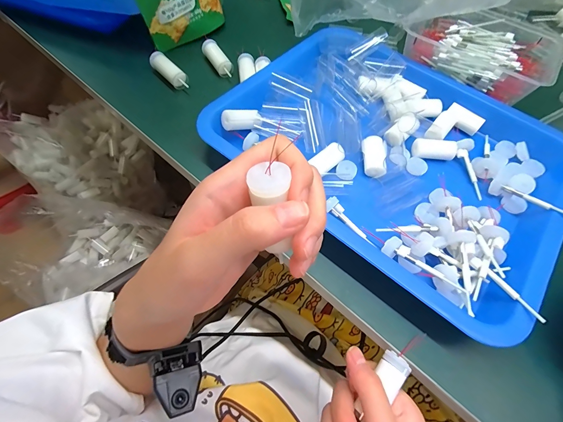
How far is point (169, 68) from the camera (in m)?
0.338
